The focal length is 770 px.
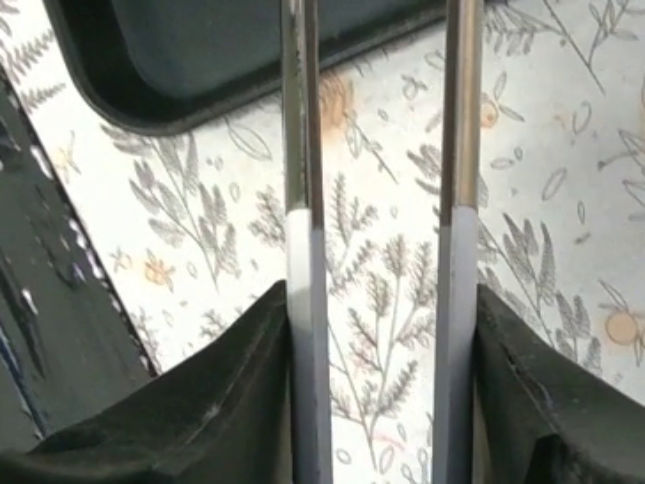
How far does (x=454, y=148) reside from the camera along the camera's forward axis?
0.12 meters

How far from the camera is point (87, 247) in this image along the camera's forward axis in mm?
330

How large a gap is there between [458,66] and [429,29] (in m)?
0.16

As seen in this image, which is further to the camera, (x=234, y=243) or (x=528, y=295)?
(x=234, y=243)

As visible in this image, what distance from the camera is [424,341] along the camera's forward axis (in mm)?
287

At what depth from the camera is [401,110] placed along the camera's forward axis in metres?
0.28

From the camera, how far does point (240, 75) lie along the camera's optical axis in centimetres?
29.5

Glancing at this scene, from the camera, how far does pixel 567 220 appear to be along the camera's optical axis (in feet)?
0.87

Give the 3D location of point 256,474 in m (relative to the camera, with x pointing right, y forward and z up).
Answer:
(-0.008, 0.091, -0.027)

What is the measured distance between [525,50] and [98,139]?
17.5 centimetres

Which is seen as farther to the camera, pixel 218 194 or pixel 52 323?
pixel 52 323

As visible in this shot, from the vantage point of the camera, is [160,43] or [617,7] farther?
[160,43]

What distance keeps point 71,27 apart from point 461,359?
0.23m

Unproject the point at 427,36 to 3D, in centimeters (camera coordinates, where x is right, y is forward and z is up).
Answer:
(3.8, 27.2, 7.4)

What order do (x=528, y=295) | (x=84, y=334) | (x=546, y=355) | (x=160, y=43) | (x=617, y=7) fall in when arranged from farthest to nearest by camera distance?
(x=84, y=334) → (x=160, y=43) → (x=528, y=295) → (x=617, y=7) → (x=546, y=355)

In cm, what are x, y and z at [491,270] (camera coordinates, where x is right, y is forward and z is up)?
(6.2, 27.6, -1.0)

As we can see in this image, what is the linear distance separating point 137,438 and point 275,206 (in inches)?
8.88

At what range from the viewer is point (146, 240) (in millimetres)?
320

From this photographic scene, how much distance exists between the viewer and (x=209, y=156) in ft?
1.00

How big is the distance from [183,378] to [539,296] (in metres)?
0.20

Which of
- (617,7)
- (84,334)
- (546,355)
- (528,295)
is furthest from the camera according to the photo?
(84,334)

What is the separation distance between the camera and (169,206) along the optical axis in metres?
0.32

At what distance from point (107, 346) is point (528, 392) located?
0.27 meters
